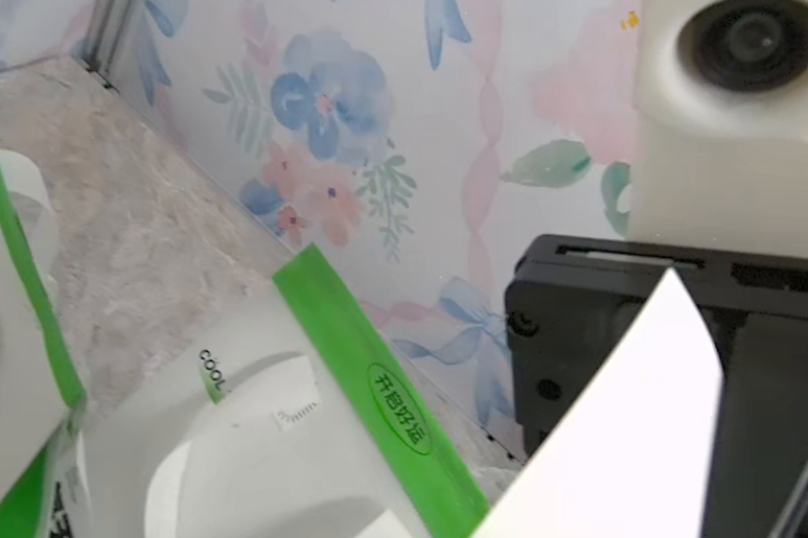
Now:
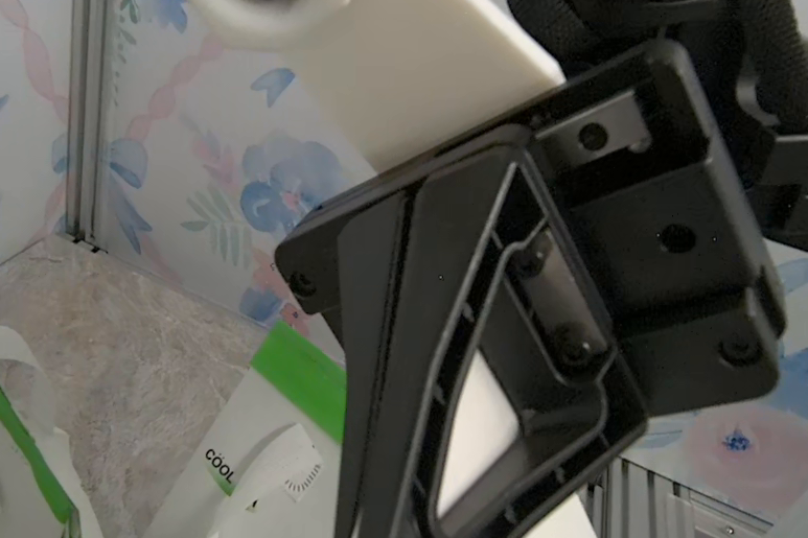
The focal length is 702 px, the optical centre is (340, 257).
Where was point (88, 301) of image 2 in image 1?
[90, 138]
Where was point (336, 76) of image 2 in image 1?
moved
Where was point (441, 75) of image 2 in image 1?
moved
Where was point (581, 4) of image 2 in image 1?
moved
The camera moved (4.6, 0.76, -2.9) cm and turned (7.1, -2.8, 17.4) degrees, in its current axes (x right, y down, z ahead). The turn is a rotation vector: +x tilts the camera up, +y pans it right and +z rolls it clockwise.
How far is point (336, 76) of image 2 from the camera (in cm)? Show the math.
Same point in image 1: it moved, so can't triangulate
Depth by eye ≈ 14.9 cm
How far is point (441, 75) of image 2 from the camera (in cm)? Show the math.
Same point in image 1: it moved, so can't triangulate
Depth by eye ≈ 14.5 cm
